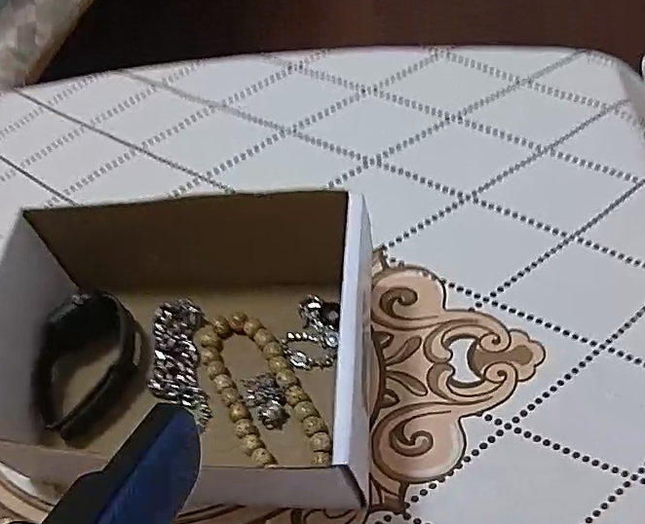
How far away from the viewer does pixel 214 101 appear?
41.4cm

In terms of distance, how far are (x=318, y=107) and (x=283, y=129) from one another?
1.12 inches

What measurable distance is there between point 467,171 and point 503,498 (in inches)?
7.45

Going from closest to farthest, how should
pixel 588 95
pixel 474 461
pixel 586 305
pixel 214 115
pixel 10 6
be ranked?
pixel 474 461
pixel 586 305
pixel 588 95
pixel 214 115
pixel 10 6

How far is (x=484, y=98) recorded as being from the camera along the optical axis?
1.237ft

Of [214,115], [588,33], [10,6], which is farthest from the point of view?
[588,33]

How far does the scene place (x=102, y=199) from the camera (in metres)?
0.376

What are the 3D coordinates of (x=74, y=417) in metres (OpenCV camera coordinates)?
(-0.126, 0.076, 0.274)

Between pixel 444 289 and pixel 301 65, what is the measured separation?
0.213 meters

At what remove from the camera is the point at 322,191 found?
0.256 m

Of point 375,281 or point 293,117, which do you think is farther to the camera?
point 293,117

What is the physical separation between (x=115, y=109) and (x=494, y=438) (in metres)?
0.350

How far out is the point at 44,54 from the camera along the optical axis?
0.616 meters

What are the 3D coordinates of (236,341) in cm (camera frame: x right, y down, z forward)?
(-4.4, 4.0, 30.0)

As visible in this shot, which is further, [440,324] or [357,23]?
[357,23]

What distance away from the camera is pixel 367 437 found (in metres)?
0.244

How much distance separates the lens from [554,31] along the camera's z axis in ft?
3.678

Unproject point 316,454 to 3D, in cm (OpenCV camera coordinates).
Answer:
(-0.5, 8.5, 25.7)

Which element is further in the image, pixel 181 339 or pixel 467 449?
pixel 181 339

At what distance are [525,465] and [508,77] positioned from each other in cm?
26.5

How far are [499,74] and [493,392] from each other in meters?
0.232

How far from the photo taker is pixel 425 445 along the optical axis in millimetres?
257

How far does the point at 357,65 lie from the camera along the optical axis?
0.415 m
